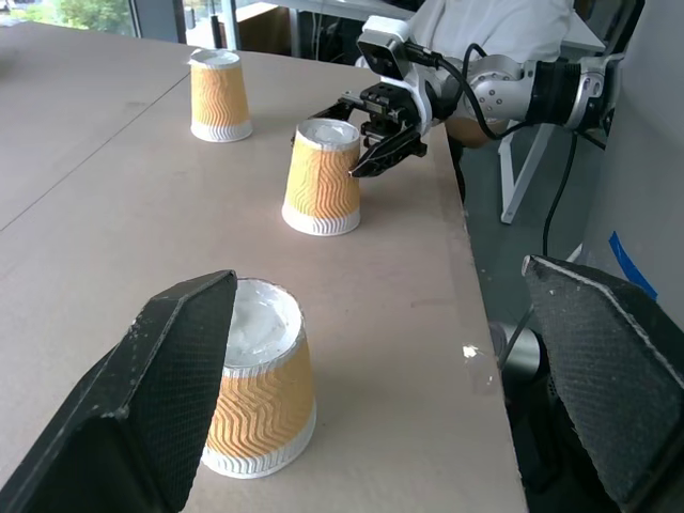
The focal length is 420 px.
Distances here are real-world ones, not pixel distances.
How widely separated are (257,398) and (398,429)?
105 mm

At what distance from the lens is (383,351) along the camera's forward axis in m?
0.297

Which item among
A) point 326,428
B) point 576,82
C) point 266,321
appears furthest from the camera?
point 576,82

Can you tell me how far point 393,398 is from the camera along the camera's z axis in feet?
0.884

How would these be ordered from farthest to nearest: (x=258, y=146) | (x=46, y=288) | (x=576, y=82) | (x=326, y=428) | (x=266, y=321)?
(x=258, y=146) > (x=576, y=82) > (x=46, y=288) > (x=326, y=428) > (x=266, y=321)

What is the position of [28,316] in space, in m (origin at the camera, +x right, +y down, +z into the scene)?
(-0.215, 0.040, 0.283)

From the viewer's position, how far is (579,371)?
8.0cm

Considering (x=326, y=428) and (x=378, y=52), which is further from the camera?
(x=378, y=52)

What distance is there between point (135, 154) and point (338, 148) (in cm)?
25.3

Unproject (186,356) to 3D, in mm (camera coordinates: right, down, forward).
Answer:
(-27, 17, 72)

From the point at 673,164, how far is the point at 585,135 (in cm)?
17.6

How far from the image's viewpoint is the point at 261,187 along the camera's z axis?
0.436 m

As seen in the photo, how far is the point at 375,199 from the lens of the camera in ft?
1.455

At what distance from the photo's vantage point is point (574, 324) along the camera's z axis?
3.22 inches

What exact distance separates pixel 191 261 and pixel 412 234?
7.91 inches

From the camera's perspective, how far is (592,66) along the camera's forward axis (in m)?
0.395

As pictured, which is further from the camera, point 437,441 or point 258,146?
point 258,146

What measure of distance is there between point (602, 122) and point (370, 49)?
23.7 cm

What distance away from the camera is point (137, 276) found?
0.324 m

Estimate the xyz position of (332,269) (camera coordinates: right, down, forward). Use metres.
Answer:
(-0.007, 0.009, 0.356)

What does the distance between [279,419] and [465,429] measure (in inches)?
4.77

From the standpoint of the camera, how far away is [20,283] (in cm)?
30.4

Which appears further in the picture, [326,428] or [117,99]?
[117,99]
